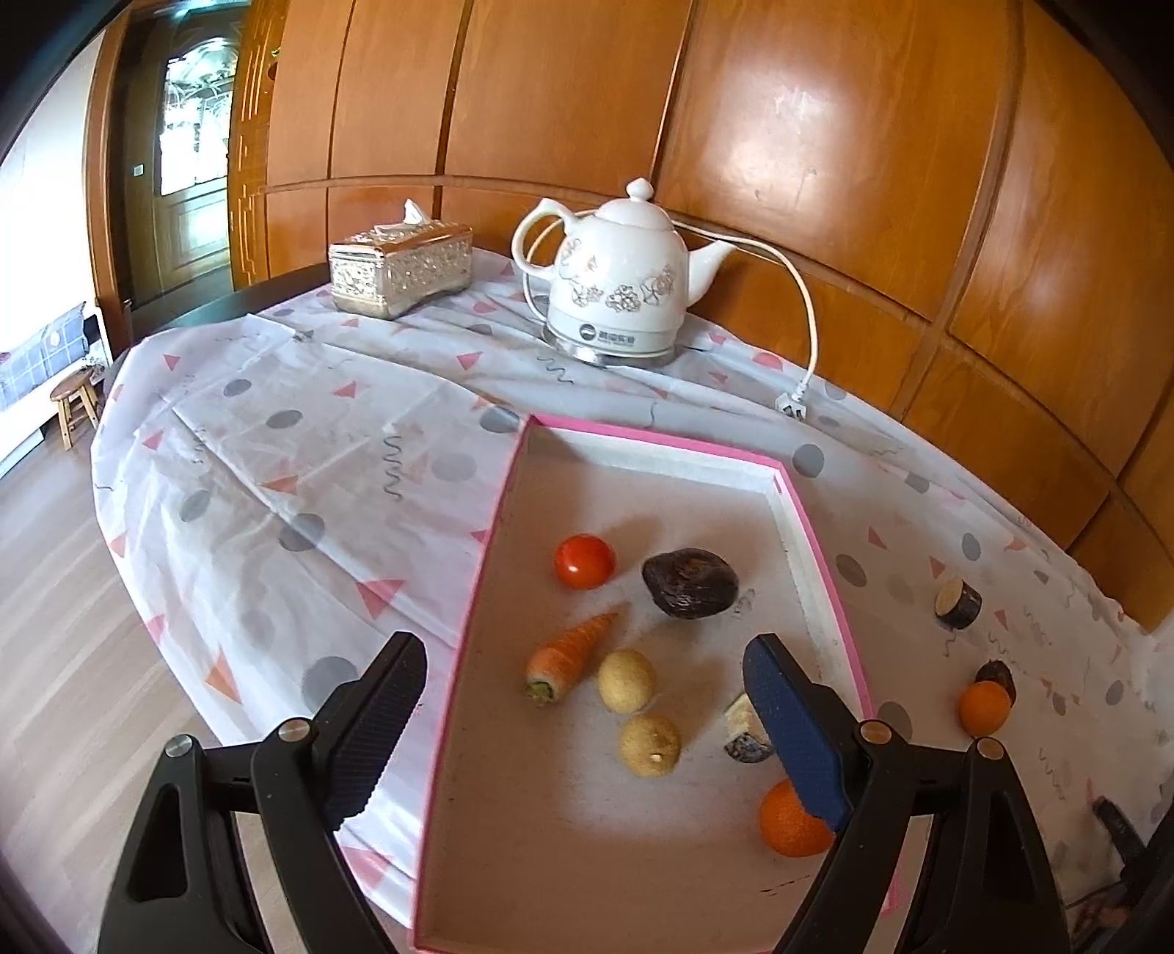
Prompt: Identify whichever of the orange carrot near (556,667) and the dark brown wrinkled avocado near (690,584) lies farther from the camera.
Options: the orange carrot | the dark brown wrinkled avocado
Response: the dark brown wrinkled avocado

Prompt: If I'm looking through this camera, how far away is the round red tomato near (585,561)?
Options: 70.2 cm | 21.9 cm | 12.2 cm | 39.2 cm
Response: 21.9 cm

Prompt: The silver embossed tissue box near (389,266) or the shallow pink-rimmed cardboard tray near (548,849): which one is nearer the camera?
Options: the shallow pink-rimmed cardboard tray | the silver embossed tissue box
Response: the shallow pink-rimmed cardboard tray

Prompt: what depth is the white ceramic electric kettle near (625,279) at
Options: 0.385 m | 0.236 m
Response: 0.385 m

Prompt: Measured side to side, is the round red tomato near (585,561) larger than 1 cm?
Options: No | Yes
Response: Yes

